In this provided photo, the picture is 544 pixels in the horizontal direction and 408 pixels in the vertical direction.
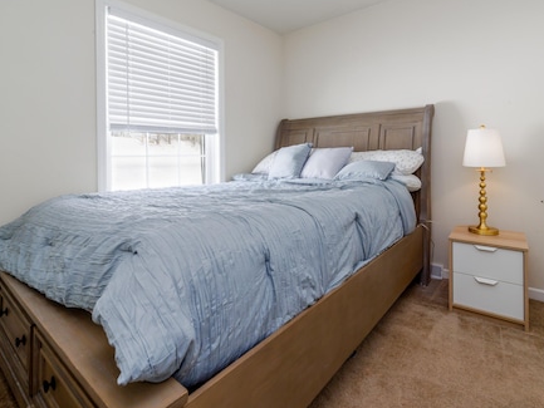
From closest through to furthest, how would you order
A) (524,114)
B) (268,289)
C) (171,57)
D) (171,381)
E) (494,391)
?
(171,381) < (268,289) < (494,391) < (524,114) < (171,57)

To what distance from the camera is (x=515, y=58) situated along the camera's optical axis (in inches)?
84.0

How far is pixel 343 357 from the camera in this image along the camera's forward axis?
1.46 metres

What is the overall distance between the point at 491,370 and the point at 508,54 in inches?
85.7

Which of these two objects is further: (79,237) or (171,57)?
(171,57)

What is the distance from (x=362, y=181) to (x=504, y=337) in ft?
4.09

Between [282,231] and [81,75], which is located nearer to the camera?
[282,231]

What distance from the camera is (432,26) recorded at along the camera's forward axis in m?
2.52

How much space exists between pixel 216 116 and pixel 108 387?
2612 millimetres

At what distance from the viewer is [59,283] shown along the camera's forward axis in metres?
1.17

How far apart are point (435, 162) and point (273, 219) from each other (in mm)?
2030

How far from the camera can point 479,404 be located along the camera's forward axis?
4.32 ft

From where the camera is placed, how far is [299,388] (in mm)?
1184

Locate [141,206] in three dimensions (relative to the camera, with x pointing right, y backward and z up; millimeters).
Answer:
(-582, -1512, -5)

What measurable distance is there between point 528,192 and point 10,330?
3.18 metres

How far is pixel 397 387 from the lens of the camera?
4.74ft

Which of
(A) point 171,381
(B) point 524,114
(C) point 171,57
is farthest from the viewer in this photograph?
(C) point 171,57

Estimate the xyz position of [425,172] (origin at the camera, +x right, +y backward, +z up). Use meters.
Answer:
(1.29, -2.52, 0.27)

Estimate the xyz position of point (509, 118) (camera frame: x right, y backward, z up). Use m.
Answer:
(1.81, -2.20, 0.65)

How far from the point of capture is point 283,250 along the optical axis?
1.13m

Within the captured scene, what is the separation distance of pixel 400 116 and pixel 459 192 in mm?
830

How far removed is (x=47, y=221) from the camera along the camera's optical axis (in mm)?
1521

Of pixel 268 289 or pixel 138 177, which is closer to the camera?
pixel 268 289
